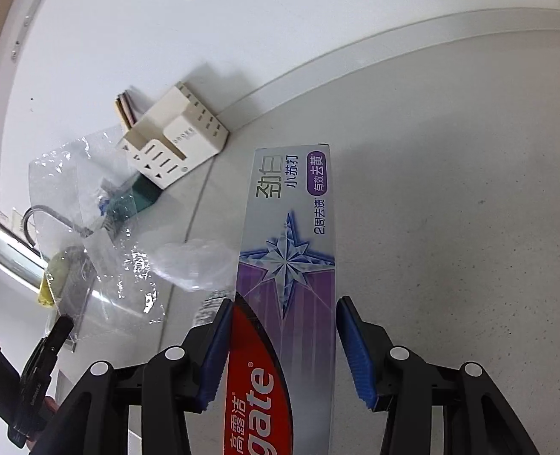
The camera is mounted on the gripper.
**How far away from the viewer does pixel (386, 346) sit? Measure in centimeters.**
8.2 cm

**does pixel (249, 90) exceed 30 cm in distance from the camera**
yep

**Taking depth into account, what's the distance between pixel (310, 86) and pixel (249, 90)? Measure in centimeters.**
12.2 cm

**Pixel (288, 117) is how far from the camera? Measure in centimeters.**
43.7 cm

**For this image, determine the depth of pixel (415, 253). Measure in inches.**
7.3 in

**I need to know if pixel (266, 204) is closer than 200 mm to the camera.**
yep

